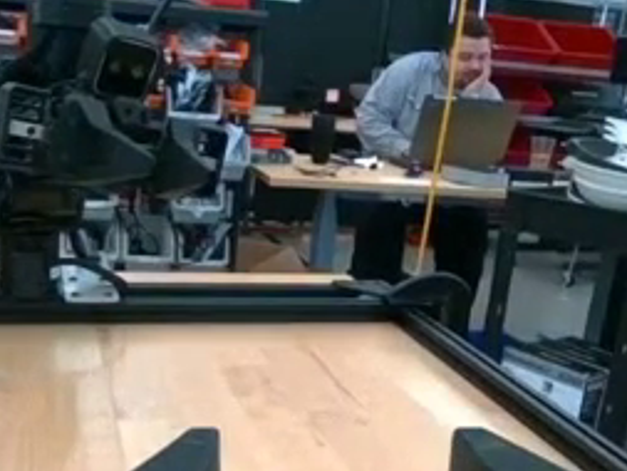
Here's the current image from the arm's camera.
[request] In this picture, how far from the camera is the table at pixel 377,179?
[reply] 2502 millimetres.
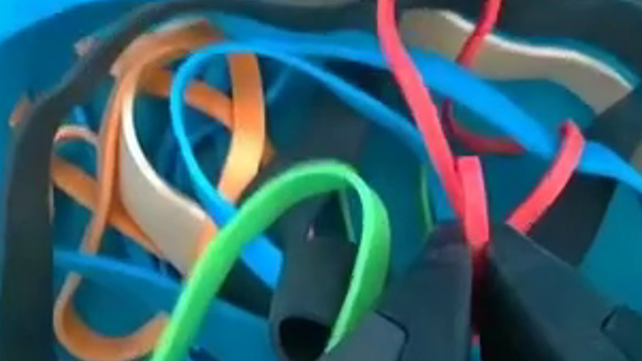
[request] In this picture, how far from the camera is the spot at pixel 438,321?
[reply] 71 millimetres.
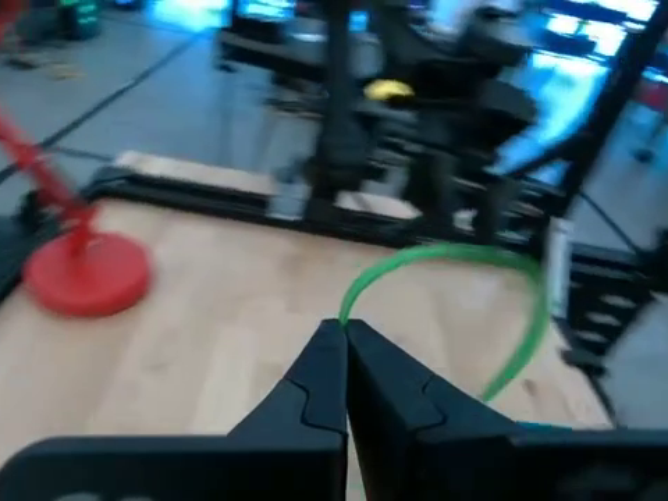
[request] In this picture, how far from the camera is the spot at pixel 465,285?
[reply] 717 millimetres.
